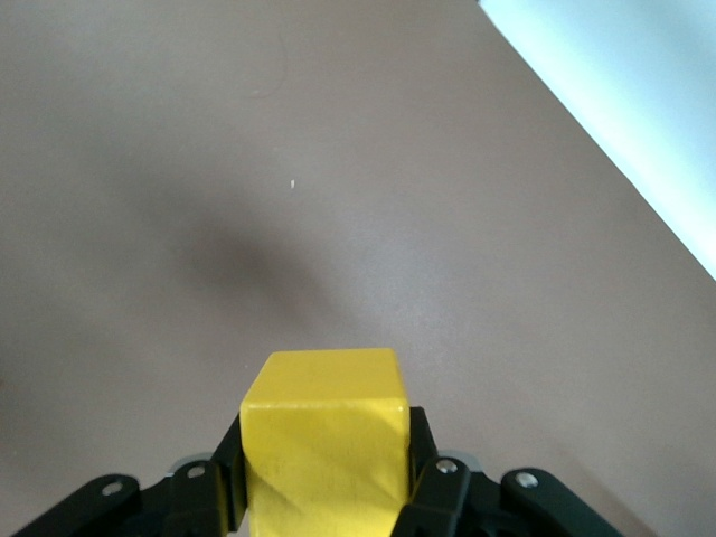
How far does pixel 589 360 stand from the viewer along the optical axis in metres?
0.370

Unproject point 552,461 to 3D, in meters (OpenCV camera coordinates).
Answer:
(0.166, 0.166, 0.372)

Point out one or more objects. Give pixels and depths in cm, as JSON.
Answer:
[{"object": "block", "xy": [324, 431], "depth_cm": 12.7}, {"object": "pale strip", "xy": [627, 145], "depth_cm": 36.5}]

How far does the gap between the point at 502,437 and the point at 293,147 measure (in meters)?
0.297

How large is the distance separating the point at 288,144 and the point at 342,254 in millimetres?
96

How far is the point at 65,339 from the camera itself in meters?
0.330

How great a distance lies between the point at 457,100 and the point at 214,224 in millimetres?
218

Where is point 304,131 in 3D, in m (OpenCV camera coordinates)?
(-0.044, -0.109, 0.340)

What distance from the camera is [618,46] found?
14.18 inches

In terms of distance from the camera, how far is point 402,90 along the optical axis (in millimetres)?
345

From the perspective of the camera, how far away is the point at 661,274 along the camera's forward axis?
0.373 m

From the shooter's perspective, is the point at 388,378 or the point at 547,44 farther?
the point at 547,44

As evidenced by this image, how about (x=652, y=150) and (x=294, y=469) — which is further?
(x=652, y=150)

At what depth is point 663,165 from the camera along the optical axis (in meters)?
0.368

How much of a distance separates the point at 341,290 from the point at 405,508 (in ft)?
0.856

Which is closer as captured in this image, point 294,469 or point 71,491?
point 294,469

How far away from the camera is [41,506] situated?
1.099 feet

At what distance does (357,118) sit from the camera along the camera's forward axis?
0.343m
